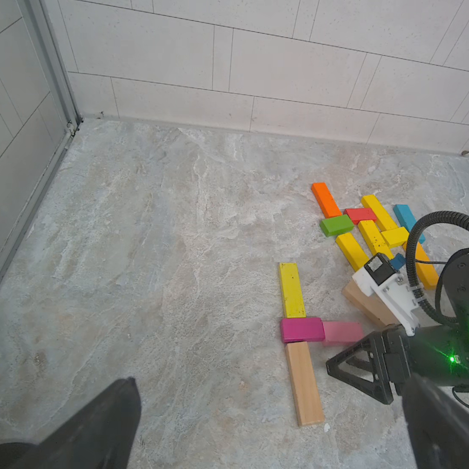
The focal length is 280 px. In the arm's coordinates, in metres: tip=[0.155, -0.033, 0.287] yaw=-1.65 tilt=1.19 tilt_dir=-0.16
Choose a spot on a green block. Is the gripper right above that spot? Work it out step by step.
Green block: pixel (337, 225)
Where the gripper would land: (221, 458)
Error right in the image ≈ 0.169 m
Error up in the image ≈ 0.317 m
Image right, in the arm's axes = (cos(yaw), sin(yaw)) = (cos(-1.65), sin(-1.65)) = (-0.079, -0.997)
Image up, in the arm's axes = (-sin(yaw), cos(yaw)) = (0.997, -0.079)
Move = error right · image right + error up · image up = 0.169 · (-0.079, -0.997) + 0.317 · (0.997, -0.079) = (0.303, -0.194) m
Target = tip + move = (0.155, -0.033) + (0.303, -0.194) = (0.458, -0.227) m
Length of the move = √(0.303² + (-0.194)²) = 0.360 m
Lined up (within 0.02 m)? 0.360 ≥ 0.02, so no
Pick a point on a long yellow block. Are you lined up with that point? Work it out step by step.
Long yellow block: pixel (289, 271)
Where the gripper would land: (221, 458)
Error right in the image ≈ 0.077 m
Error up in the image ≈ 0.217 m
Image right, in the arm's axes = (cos(yaw), sin(yaw)) = (cos(-1.65), sin(-1.65)) = (-0.079, -0.997)
Image up, in the arm's axes = (-sin(yaw), cos(yaw)) = (0.997, -0.079)
Move = error right · image right + error up · image up = 0.077 · (-0.079, -0.997) + 0.217 · (0.997, -0.079) = (0.210, -0.094) m
Target = tip + move = (0.155, -0.033) + (0.210, -0.094) = (0.365, -0.127) m
Length of the move = √(0.210² + (-0.094)²) = 0.230 m
Lined up (within 0.02 m)? 0.230 ≥ 0.02, so no
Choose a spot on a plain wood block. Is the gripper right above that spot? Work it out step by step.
Plain wood block: pixel (297, 352)
Where the gripper would land: (221, 458)
Error right in the image ≈ 0.084 m
Error up in the image ≈ 0.102 m
Image right, in the arm's axes = (cos(yaw), sin(yaw)) = (cos(-1.65), sin(-1.65)) = (-0.079, -0.997)
Image up, in the arm's axes = (-sin(yaw), cos(yaw)) = (0.997, -0.079)
Move = error right · image right + error up · image up = 0.084 · (-0.079, -0.997) + 0.102 · (0.997, -0.079) = (0.095, -0.092) m
Target = tip + move = (0.155, -0.033) + (0.095, -0.092) = (0.250, -0.125) m
Length of the move = √(0.095² + (-0.092)²) = 0.132 m
Lined up (within 0.02 m)? 0.132 ≥ 0.02, so no
